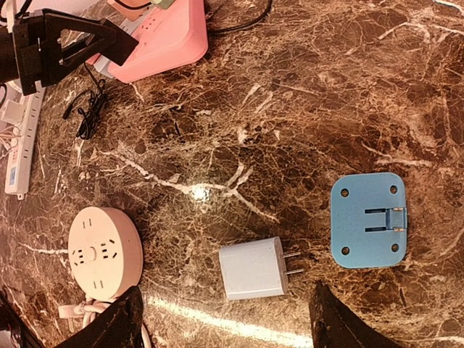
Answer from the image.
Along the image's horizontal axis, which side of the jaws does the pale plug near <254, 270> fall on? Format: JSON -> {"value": "right"}
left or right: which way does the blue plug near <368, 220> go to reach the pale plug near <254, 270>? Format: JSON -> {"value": "left"}
